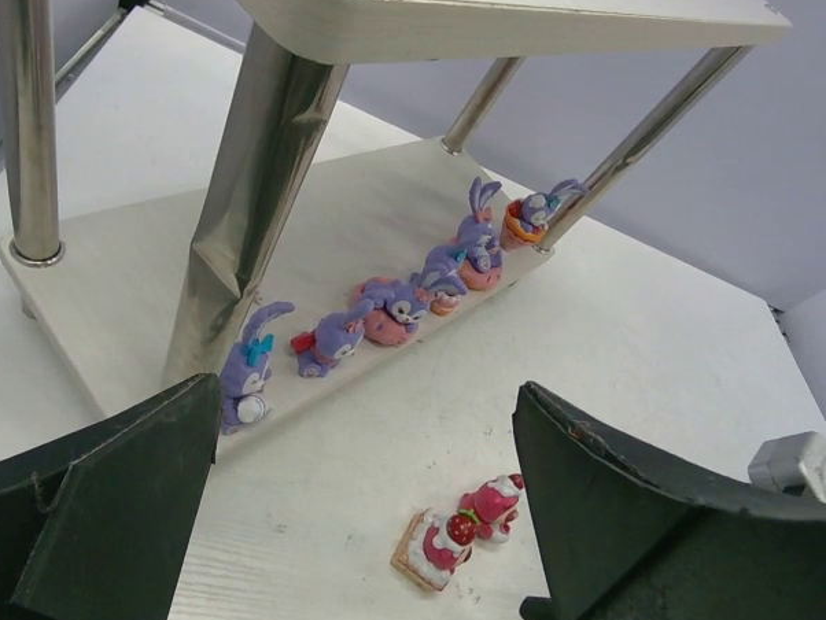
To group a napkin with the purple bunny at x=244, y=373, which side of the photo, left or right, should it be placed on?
Left.

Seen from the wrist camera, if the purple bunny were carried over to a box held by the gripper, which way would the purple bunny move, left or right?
Right.

